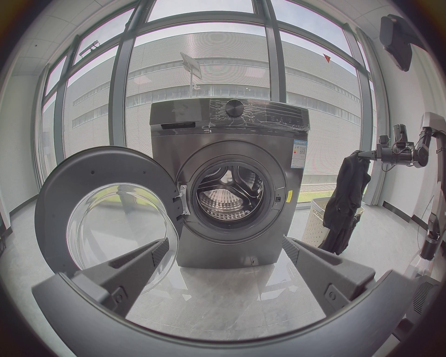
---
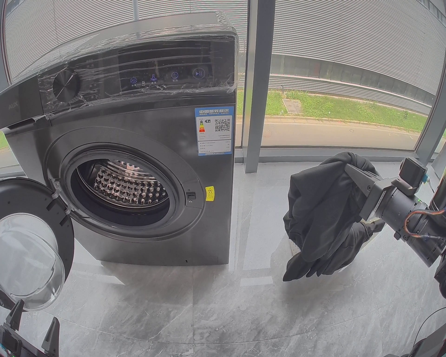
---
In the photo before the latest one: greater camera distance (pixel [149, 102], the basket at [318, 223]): pixel [149, 102]
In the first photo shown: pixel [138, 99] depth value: 89.8 centimetres
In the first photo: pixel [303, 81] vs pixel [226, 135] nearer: pixel [226, 135]
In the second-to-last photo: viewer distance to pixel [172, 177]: 43.2 centimetres
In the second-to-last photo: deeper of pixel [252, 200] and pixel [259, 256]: pixel [252, 200]
